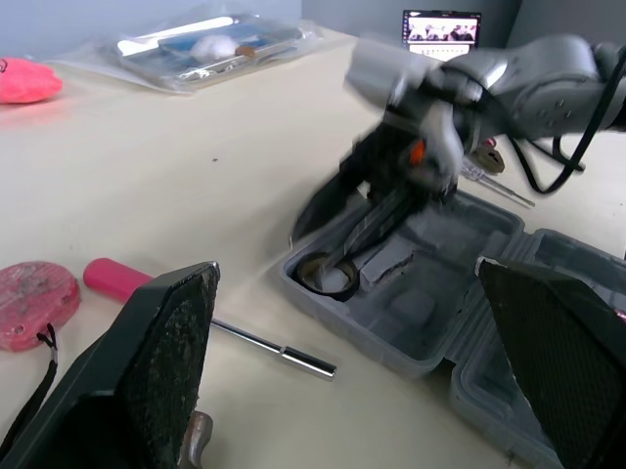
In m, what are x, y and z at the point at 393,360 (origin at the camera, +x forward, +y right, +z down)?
(0.218, 0.044, 0.070)

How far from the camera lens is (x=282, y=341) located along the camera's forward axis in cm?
23.2

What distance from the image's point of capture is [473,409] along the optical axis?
0.195 meters

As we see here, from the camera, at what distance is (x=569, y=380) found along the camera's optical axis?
0.068 metres

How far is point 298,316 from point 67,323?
140 mm

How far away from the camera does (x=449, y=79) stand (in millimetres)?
217

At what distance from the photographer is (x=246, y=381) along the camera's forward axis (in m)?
0.210

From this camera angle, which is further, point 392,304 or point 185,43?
point 185,43

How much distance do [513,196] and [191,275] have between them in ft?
1.271

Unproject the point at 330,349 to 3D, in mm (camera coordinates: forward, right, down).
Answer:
(231, 8, 68)

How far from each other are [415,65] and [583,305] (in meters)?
0.178

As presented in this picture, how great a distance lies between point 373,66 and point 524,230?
229mm

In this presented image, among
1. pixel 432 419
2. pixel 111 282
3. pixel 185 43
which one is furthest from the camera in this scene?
pixel 185 43

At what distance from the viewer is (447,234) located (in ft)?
1.031

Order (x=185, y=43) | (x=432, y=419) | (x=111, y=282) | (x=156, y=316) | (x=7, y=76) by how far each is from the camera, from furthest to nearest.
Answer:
(x=185, y=43)
(x=7, y=76)
(x=111, y=282)
(x=432, y=419)
(x=156, y=316)

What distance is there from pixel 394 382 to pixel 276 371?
0.066 metres

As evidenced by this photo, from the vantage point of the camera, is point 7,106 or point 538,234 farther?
point 7,106

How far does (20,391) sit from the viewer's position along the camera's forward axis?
19.7 centimetres

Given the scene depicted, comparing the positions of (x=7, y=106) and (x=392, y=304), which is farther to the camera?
(x=7, y=106)

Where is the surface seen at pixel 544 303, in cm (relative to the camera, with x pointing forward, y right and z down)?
(7.5, 4.4, 1.3)

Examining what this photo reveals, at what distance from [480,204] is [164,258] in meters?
0.268

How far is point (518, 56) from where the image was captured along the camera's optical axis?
9.70 inches

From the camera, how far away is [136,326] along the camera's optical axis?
0.064 metres
